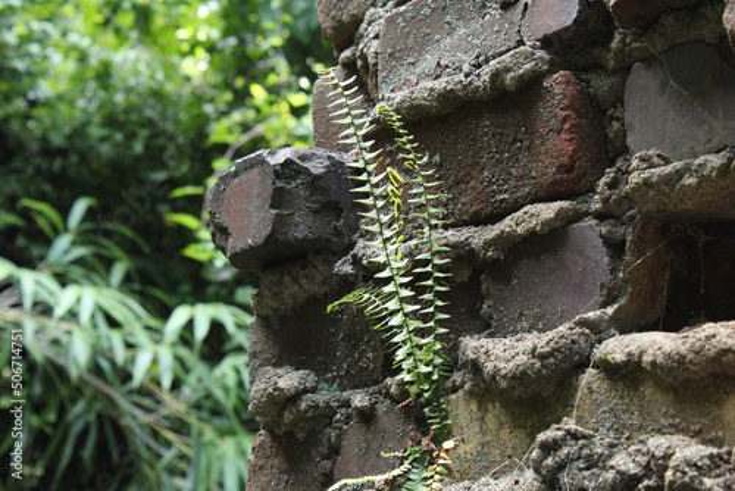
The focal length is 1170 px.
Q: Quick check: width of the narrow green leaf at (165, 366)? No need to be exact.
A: roughly 1 inch
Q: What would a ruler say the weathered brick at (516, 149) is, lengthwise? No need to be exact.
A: roughly 7 inches
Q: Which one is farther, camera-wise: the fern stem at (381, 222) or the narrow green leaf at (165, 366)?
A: the narrow green leaf
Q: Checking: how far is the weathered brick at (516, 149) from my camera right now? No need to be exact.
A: roughly 37 inches
